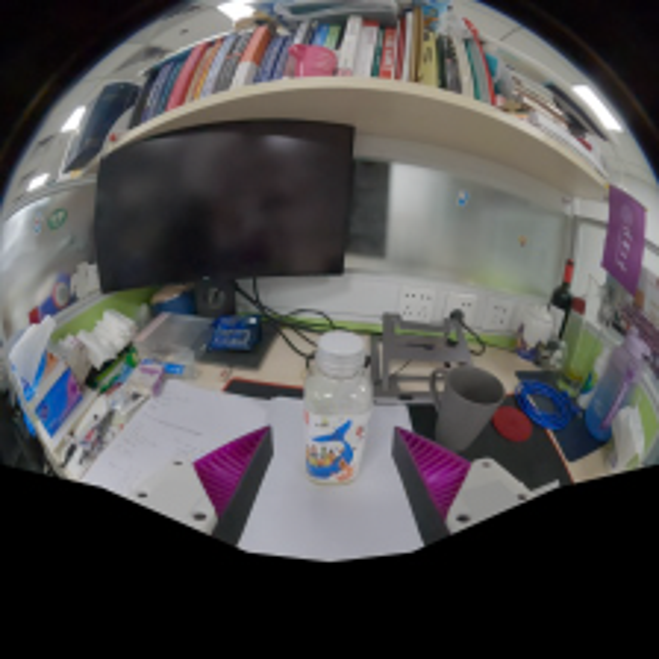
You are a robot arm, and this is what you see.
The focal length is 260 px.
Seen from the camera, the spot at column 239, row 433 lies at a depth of 0.321 meters.
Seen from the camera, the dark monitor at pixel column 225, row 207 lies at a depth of 0.409 meters.
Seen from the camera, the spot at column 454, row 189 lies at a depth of 0.472 meters.
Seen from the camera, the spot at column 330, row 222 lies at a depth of 0.463 meters.
